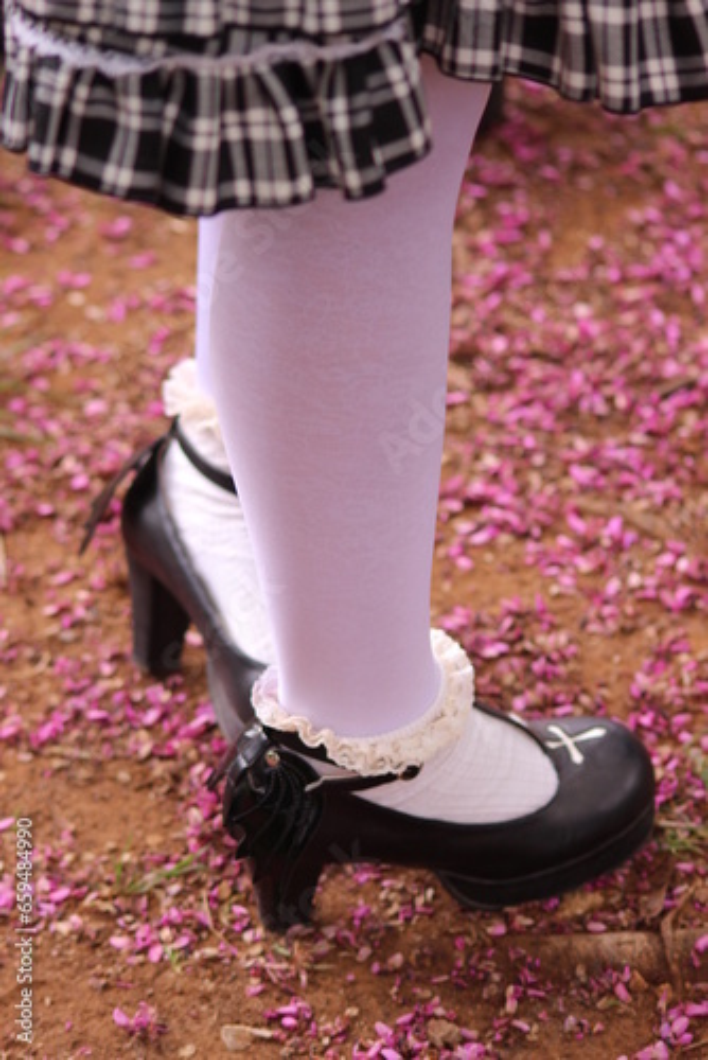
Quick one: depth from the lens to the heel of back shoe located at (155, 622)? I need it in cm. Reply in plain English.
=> From where the picture was taken, the heel of back shoe located at (155, 622) is about 123.4 centimeters away.
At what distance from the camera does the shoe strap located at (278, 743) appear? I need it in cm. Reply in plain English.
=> From the viewpoint of this photo, the shoe strap located at (278, 743) is 99.5 centimeters away.
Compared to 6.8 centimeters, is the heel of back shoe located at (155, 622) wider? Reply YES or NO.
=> NO
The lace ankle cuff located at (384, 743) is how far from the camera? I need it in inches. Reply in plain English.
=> The range from the camera to the lace ankle cuff located at (384, 743) is 38.7 inches.
